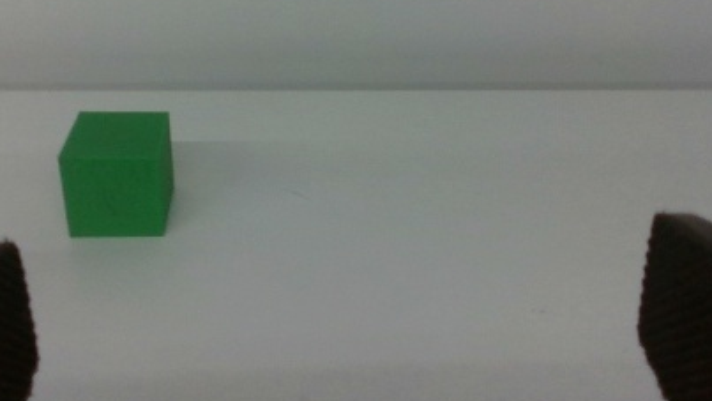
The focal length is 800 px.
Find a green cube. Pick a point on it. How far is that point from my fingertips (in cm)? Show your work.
Where the fingertips would meet: pixel (348, 313), depth ~ 11.9 cm
Green cube: pixel (117, 161), depth ~ 41.3 cm
Ahead = object depth - fingertip depth = 41.3 - 11.9 = 29.4 cm
Right of the fingertips ~ -10.1 cm
Down from the fingertips ~ 0.1 cm
Straight-line distance = sqrt(ahead**2 + right**2 + down**2) = sqrt(29.4**2 + (-10.1)**2 + 0.1**2) = 31.1 cm
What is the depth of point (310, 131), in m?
0.55
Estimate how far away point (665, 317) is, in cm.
11.9
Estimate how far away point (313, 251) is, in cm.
43.0
